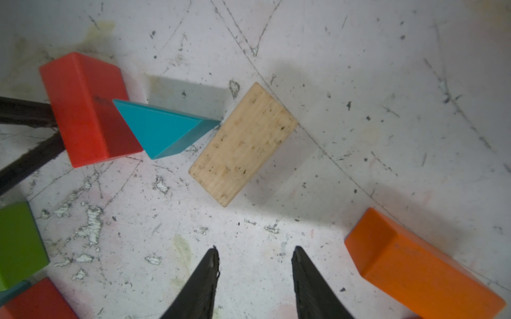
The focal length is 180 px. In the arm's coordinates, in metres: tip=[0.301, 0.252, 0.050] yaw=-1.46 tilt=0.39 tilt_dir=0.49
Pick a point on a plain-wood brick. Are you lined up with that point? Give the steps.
Plain-wood brick: at (243, 144)
Spot straight below the gripper: (261, 226)
Offset right in the image ≈ -0.007 m
Offset up in the image ≈ 0.056 m
Image right, in the arm's axes = (cos(yaw), sin(yaw)) = (cos(-1.46), sin(-1.46)) = (0.111, -0.994)
Image up, in the arm's axes = (-sin(yaw), cos(yaw)) = (0.994, 0.111)
Move = offset right × image right + offset up × image up = -0.007 × (0.111, -0.994) + 0.056 × (0.994, 0.111) = (0.055, 0.013) m
Target = tip + move = (0.301, 0.252) + (0.055, 0.013) = (0.356, 0.265) m
Length of the move = √(0.055² + 0.013²) = 0.057 m
Lined up (within 0.02 m)? 0.057 ≥ 0.02, so no
